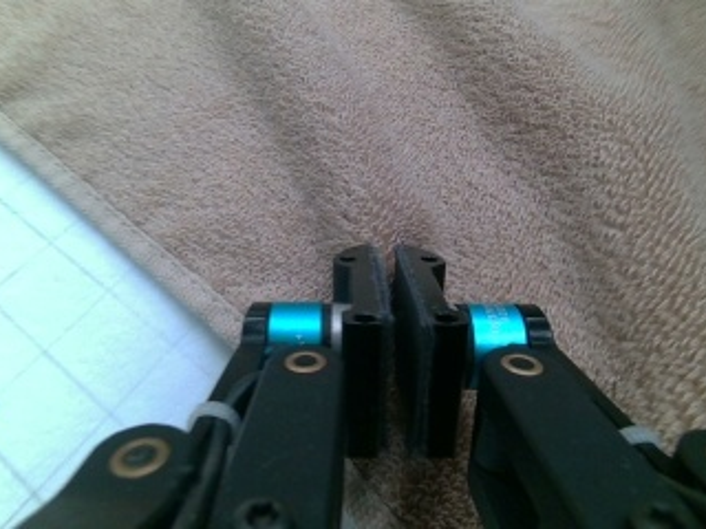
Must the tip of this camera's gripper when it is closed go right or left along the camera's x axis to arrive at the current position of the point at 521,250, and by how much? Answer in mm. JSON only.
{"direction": "right", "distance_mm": 33}

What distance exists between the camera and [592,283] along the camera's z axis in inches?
4.14

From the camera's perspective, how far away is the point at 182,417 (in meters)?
0.102

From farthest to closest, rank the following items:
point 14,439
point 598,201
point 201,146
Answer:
point 201,146
point 598,201
point 14,439

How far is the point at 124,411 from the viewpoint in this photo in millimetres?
102

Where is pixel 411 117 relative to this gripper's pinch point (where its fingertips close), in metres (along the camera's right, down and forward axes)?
(0.012, -0.052, 0.032)

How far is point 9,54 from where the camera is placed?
16.1cm

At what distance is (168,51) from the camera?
0.161 m

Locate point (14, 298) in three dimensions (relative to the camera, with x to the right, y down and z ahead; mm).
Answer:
(-84, 8, 115)

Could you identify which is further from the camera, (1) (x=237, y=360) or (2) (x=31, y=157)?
(2) (x=31, y=157)

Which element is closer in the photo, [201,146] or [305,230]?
[305,230]

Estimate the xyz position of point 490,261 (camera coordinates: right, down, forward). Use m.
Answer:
(0.031, -0.001, 0.110)

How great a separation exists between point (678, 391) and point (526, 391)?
0.048 m

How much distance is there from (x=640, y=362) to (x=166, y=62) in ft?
0.529

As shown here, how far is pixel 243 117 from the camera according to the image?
14.7 cm

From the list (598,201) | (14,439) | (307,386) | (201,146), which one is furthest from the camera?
(201,146)

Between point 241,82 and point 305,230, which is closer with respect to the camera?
point 305,230

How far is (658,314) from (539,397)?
0.052 metres

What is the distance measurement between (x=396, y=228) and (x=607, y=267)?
0.156ft

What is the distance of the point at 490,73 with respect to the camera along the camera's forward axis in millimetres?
158

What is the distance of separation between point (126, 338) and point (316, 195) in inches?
2.24

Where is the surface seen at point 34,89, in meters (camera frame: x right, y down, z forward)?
(-0.104, -0.057, 0.152)

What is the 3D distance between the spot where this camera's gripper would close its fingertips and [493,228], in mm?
32

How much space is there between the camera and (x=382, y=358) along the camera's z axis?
3.11 inches

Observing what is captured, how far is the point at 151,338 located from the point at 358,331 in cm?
5.9

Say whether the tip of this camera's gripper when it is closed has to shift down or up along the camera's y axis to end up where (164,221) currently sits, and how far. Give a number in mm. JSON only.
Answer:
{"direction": "up", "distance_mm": 19}

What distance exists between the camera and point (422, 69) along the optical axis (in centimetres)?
16.2
